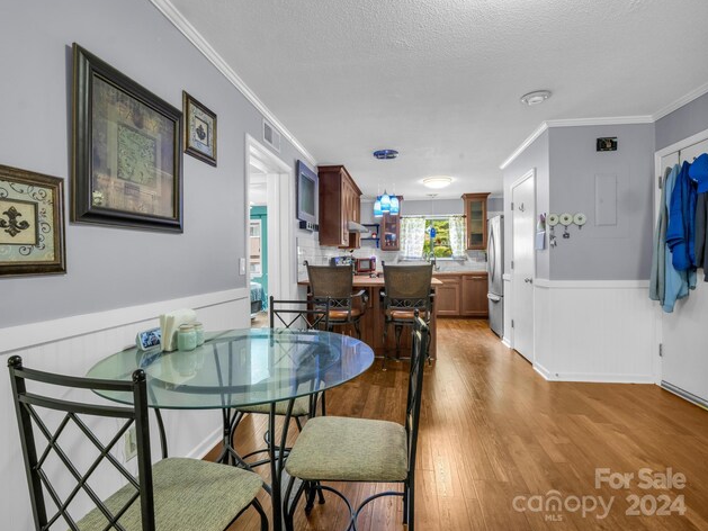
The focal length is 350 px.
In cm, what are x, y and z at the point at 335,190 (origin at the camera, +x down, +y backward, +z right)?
(-99, -461, -24)

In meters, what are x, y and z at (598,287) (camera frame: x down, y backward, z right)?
(0.20, -3.15, 2.19)

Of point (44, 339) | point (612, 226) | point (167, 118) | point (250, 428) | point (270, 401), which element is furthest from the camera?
point (612, 226)

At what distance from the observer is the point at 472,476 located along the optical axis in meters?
1.84

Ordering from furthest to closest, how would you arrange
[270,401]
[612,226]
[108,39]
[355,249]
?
[355,249]
[612,226]
[108,39]
[270,401]

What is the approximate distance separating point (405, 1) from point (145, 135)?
1.37m

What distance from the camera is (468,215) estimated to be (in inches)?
264

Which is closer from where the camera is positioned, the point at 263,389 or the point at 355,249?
the point at 263,389

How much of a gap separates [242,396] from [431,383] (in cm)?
254

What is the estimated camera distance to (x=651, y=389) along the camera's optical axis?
9.79ft

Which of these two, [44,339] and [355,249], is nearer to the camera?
[44,339]

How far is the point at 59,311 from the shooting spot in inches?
46.7

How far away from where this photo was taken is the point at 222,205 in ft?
7.34

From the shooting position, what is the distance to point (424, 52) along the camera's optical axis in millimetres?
2065

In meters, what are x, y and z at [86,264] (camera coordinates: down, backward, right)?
(0.00, -1.29, -0.99)

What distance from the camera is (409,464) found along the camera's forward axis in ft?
3.98

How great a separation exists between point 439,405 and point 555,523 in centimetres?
121

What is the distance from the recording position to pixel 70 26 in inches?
47.9

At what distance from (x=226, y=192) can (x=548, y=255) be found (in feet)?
9.24

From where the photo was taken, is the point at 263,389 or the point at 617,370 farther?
the point at 617,370

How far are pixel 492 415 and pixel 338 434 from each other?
5.49 ft

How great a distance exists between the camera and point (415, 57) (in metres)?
2.12

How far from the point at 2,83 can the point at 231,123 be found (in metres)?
1.41
